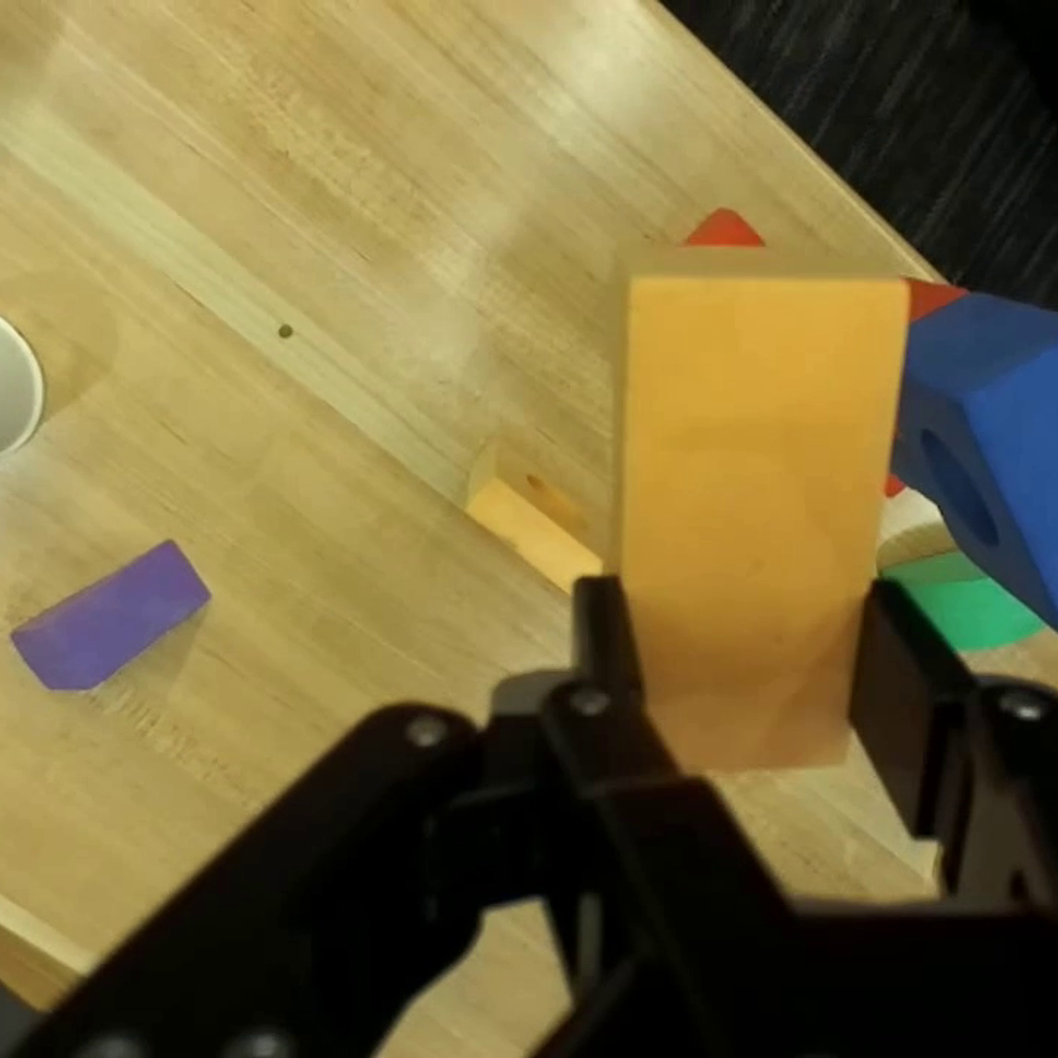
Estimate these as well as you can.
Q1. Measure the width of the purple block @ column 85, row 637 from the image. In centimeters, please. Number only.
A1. 4.2

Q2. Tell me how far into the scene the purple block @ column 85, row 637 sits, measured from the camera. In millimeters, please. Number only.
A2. 530

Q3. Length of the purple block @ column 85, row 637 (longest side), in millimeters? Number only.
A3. 95

